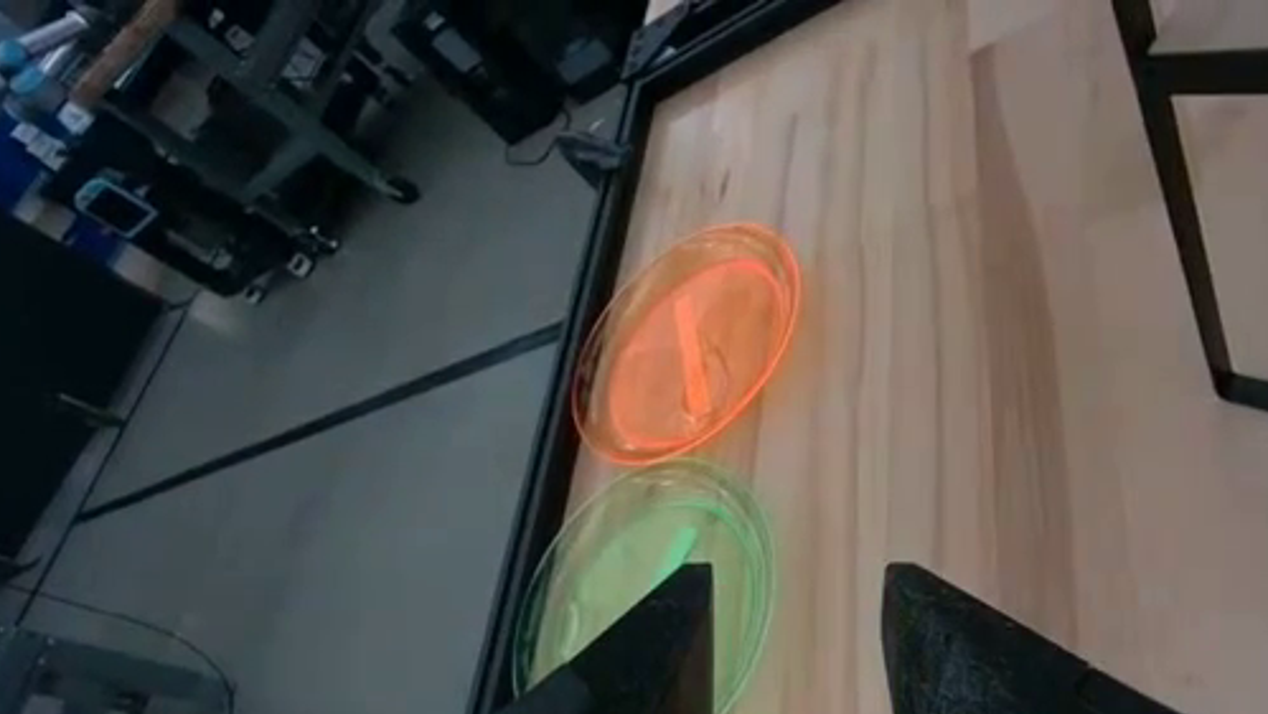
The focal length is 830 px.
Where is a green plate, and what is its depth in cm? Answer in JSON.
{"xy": [672, 517], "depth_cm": 41.9}
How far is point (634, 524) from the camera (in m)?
0.432
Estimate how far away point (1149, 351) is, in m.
0.312
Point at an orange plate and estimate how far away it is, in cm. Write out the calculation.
Position in the image: (694, 326)
Endpoints: (588, 443), (787, 243)
Span in pixels = sqrt((787 - 588)^2 + (443 - 243)^2) = 282 px
Real span: about 16.2 cm
Depth = focal length * real span / span in pixels = 830 * 16.2 / 282 = 47.7 cm
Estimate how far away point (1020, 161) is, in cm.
39.6
